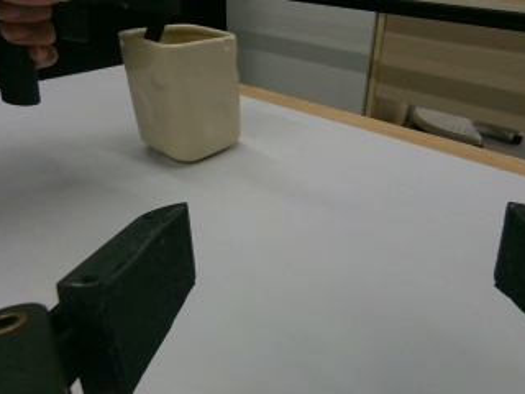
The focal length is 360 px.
To pick up the cup, how wide is it across? Give it in centimetres. No need to be exact.
10 centimetres.

The cup, length end to end? Give it in centimetres. No need to be exact.
14 centimetres.

Estimate, in the real 3D scene, the distance from the black rod-shaped handle located at (x=13, y=64) to the cup located at (x=181, y=69). Give it in centimetres. No need to be exact.
12 centimetres.

In this picture, how far from the camera is the black rod-shaped handle? Give it in centimetres. No need to be exact.
26 centimetres.

